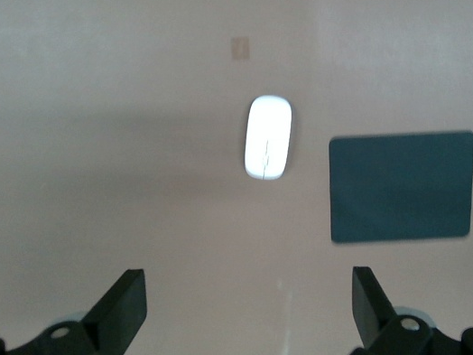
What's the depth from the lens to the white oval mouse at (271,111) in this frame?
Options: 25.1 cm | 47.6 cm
47.6 cm
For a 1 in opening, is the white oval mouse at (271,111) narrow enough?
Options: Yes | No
No
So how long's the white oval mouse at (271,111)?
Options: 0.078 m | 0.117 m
0.117 m
